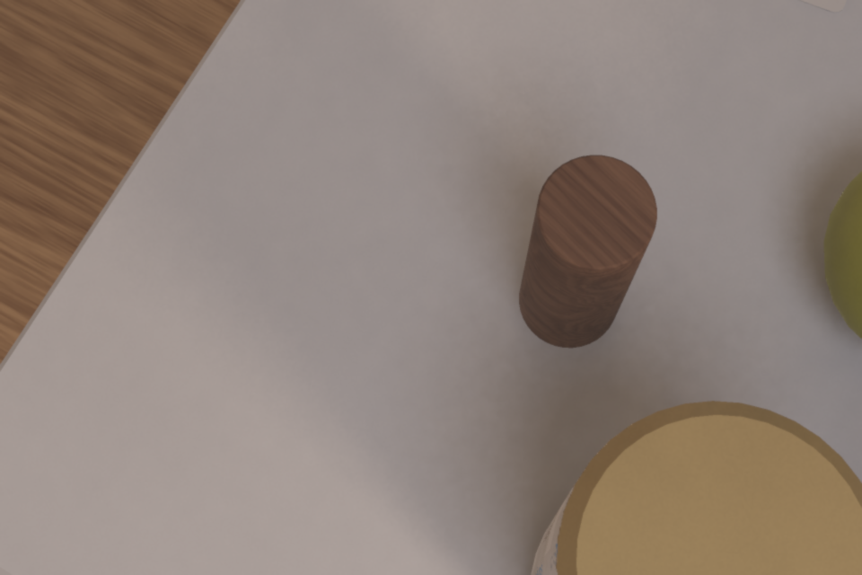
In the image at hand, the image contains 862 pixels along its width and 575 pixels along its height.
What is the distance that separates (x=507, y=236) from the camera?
0.475 meters

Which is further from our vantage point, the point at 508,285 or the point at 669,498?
the point at 508,285

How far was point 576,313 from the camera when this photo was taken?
0.425 metres

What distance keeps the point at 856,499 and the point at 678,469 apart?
0.131ft

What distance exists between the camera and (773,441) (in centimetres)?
34.7

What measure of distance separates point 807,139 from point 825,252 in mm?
53

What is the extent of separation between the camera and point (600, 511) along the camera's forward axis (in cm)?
34.3

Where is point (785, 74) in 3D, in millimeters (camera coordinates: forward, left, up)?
(489, -112, 67)

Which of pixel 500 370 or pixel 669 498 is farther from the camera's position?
pixel 500 370

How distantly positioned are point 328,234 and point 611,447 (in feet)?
0.507

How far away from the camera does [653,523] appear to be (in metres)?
0.343

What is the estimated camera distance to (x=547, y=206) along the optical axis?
0.386 meters

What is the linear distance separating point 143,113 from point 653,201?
1008 millimetres

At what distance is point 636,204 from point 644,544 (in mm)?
90

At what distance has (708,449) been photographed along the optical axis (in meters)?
0.347

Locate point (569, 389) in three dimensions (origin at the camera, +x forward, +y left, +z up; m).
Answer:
(0.463, -0.041, -0.030)

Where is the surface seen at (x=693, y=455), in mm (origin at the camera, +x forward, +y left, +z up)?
(347, -59, -38)

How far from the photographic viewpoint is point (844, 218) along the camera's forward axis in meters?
0.433

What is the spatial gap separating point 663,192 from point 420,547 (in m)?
0.132

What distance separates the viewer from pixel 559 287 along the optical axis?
1.334ft
